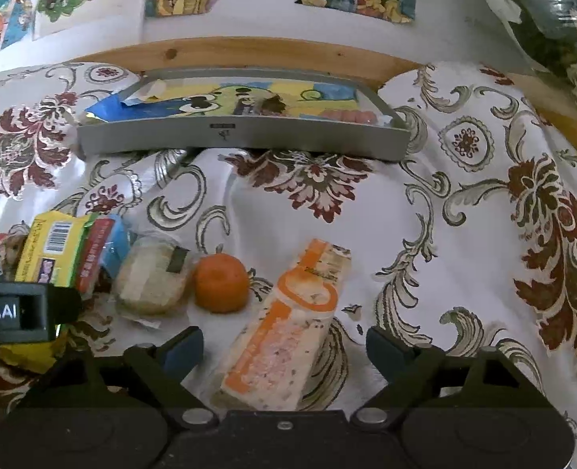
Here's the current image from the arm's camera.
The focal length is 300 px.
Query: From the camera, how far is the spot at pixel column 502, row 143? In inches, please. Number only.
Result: 8.9
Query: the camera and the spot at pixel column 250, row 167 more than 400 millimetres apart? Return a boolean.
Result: false
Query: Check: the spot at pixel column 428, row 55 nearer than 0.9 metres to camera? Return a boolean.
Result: true
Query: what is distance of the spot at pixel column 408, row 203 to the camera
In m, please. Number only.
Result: 0.243
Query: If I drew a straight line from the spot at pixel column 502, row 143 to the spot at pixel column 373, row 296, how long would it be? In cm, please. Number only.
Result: 20.7
